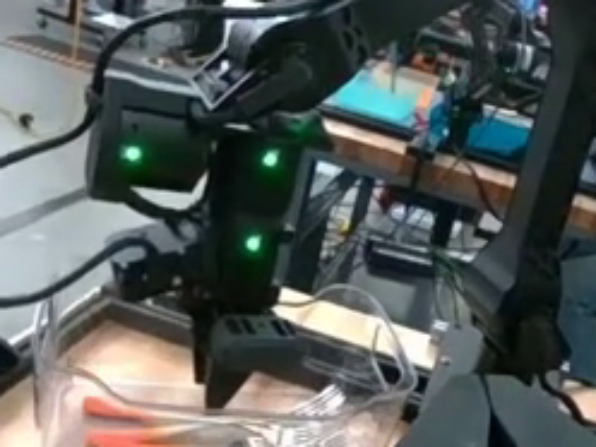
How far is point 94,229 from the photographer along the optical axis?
319.8 cm

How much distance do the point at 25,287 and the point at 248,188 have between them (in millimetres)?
2323

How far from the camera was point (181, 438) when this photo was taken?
0.590 m

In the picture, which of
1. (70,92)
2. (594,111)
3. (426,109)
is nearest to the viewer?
(594,111)

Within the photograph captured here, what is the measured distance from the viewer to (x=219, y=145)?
50.5cm

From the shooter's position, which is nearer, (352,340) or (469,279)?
(469,279)

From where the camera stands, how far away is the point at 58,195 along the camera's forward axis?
3.432 meters

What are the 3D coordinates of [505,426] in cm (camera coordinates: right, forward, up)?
(2.3, 8.4, -2.3)

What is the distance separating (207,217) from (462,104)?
141.0cm

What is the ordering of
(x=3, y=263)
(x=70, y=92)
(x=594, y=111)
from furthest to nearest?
(x=70, y=92)
(x=3, y=263)
(x=594, y=111)

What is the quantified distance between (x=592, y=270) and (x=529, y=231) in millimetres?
1162

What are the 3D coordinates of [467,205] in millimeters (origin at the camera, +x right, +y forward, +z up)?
(378, 1701, 40)

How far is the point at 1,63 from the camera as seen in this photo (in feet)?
16.752

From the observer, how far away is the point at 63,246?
3008mm

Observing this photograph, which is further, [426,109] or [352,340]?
[426,109]

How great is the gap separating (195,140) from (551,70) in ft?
0.920

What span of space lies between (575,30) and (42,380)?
44.1cm

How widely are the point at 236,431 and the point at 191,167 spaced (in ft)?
0.733

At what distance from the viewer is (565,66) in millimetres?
571

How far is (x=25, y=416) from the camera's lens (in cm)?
59.6

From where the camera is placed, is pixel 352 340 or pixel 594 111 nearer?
pixel 594 111

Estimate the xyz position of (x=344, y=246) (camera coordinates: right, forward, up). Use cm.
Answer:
(17.5, 277.2, -8.3)

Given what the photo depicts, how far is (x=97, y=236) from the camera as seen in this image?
3132 mm
